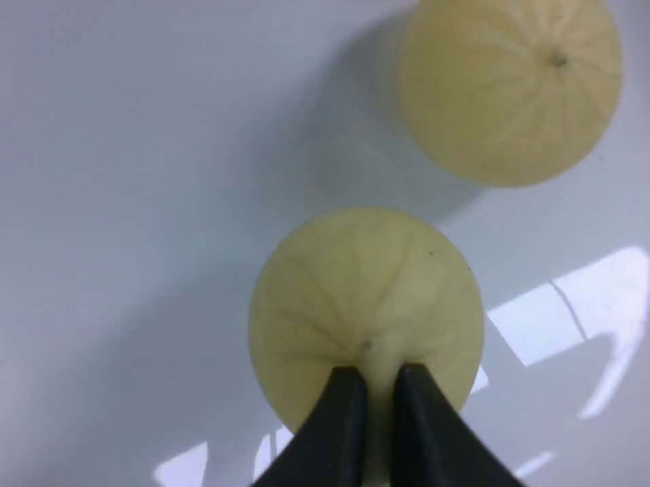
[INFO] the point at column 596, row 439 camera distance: 8in
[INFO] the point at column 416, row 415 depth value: 4in
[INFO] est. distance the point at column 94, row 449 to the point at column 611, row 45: 7in
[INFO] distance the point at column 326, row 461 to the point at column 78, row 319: 5in
